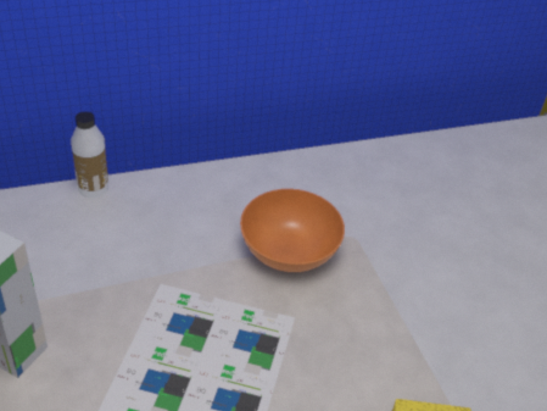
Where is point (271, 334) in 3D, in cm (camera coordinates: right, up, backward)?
(-0.3, -18.7, -107.5)

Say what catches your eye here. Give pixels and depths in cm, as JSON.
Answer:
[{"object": "bowl", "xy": [291, 229], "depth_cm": 122.1}, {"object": "bottle", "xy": [89, 156], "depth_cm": 118.6}]

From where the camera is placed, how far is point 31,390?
985mm

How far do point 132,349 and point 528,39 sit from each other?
1018 mm

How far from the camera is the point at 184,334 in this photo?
1.065 m

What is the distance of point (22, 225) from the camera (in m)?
1.194

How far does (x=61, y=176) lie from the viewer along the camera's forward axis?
1.405 meters

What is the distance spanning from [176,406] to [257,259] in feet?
0.931

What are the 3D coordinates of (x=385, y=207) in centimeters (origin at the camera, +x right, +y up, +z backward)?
(19.6, -0.4, -128.4)

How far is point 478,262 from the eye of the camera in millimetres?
1207

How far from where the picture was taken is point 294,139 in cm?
151.3

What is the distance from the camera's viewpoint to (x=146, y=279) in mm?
1132

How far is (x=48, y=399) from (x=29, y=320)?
0.107m

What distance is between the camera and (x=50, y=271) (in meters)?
1.131
